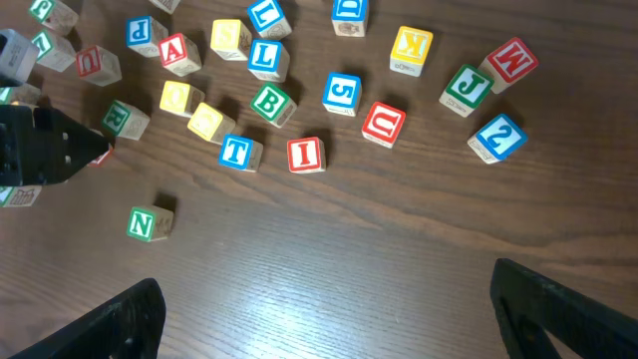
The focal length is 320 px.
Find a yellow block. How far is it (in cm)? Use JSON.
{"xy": [413, 41], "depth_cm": 28.3}
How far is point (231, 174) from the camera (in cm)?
34.3
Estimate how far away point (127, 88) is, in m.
0.376
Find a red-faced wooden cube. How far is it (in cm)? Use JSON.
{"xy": [96, 61], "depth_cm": 34.8}
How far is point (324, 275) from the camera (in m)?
0.317
